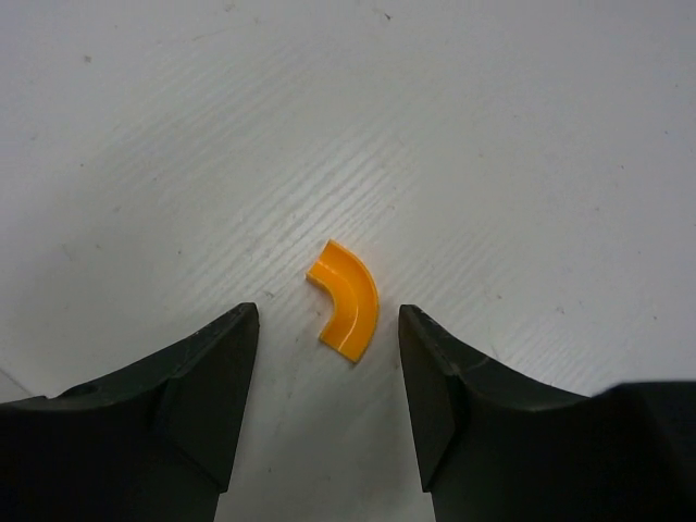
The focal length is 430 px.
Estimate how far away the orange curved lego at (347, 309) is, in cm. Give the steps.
Physical size ≈ 4.4 cm
Edge pixels: (332, 240), (358, 360)
Size in the image = √((358 - 332)² + (360 - 240)²) = 123 px
Depth = focal length × physical size / size in the image = 430 × 4.4 / 123 = 15.4 cm
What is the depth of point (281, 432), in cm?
14.9
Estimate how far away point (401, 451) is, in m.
0.151
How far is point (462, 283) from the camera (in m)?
0.164
